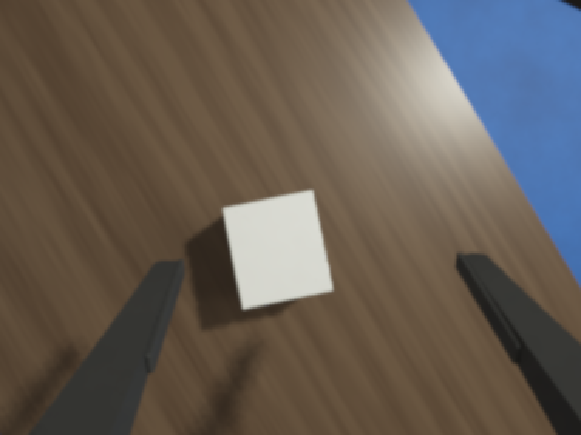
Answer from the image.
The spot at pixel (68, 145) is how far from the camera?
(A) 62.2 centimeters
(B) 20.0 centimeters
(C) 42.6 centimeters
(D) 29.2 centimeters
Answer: D
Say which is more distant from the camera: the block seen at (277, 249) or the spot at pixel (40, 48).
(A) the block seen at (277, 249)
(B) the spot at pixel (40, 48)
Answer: B
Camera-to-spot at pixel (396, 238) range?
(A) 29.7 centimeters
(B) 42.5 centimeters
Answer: A
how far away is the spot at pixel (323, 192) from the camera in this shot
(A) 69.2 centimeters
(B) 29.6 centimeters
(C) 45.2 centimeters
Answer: B
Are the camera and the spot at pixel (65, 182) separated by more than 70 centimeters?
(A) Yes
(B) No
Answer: B
